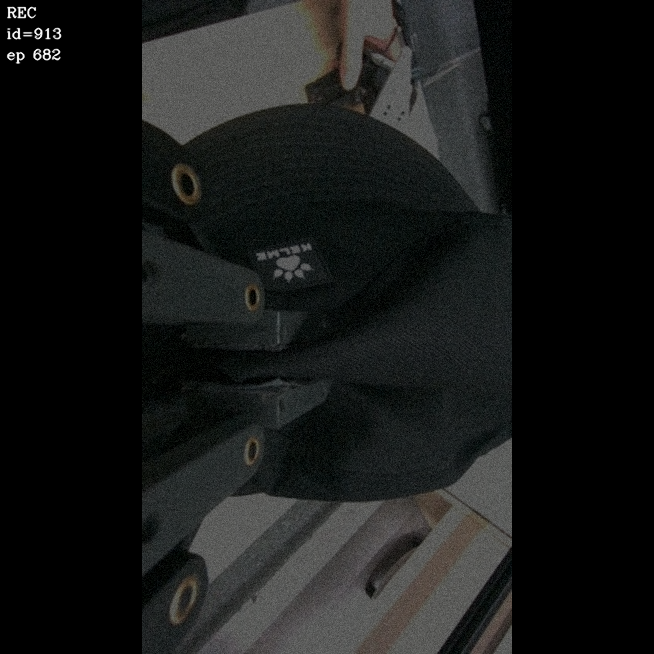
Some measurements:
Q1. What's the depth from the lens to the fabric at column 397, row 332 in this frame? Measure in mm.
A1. 95 mm.

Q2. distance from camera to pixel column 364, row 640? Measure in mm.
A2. 1152 mm.

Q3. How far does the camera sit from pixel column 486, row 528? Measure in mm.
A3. 1237 mm.

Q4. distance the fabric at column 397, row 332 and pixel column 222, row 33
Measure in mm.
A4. 461 mm.

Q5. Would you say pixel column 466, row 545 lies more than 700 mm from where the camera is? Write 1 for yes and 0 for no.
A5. 1

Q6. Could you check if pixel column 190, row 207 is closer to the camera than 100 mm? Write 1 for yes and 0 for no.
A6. 1

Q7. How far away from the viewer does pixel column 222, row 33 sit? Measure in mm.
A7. 379 mm.

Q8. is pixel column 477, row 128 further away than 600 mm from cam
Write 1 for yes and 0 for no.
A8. 1

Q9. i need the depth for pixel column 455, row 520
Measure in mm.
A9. 1324 mm.

